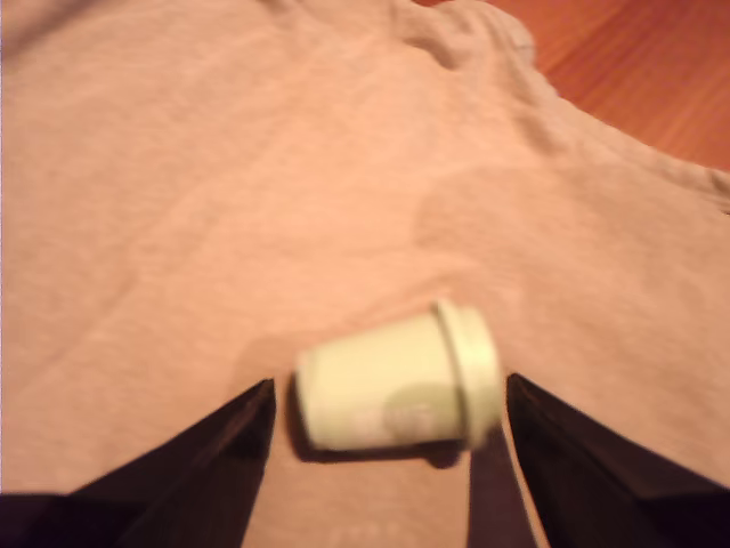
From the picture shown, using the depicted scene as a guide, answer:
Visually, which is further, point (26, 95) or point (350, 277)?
point (26, 95)

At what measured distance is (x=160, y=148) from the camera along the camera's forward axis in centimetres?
16.6

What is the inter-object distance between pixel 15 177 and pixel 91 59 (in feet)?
0.18

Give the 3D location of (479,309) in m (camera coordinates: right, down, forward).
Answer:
(0.032, 0.009, 0.149)

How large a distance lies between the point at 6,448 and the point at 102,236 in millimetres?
60

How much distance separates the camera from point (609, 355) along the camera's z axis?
146 millimetres

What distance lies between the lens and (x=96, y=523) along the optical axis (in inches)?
2.44

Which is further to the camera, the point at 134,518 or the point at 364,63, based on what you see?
the point at 364,63

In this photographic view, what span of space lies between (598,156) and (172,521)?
17.0cm

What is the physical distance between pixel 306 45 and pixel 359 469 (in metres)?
0.15

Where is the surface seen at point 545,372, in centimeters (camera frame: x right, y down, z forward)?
(4.9, 2.6, 14.2)

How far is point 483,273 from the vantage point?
0.508ft

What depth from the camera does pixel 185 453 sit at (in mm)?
90

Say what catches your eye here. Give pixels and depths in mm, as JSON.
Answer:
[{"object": "pale green coffee capsule", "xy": [397, 383], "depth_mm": 108}]

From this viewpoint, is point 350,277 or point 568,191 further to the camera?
point 568,191

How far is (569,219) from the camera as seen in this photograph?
0.17m

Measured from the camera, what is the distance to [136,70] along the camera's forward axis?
0.594 feet

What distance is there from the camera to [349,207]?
0.530ft
